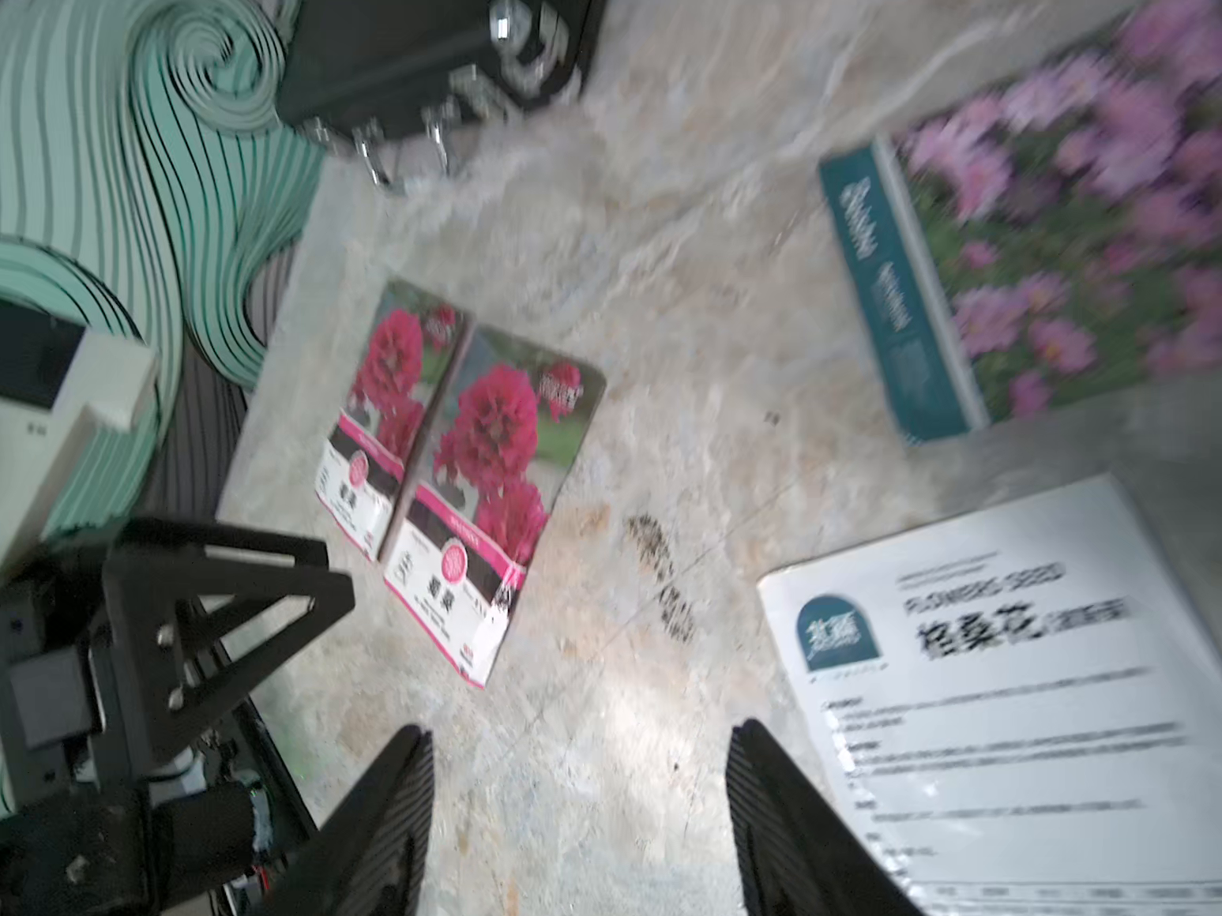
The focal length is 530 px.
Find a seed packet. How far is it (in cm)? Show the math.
Location: (419, 326)
Opposite edges: (340, 526), (431, 294)
Apparent size = √((431 - 340)² + (526 - 294)²) = 249 px
Actual size ≈ 17.1 cm
Depth = focal length × actual size / apparent size = 530 × 17.1 / 249 = 36.4 cm
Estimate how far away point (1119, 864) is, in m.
0.14
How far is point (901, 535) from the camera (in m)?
0.18
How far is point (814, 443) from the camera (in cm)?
20.7
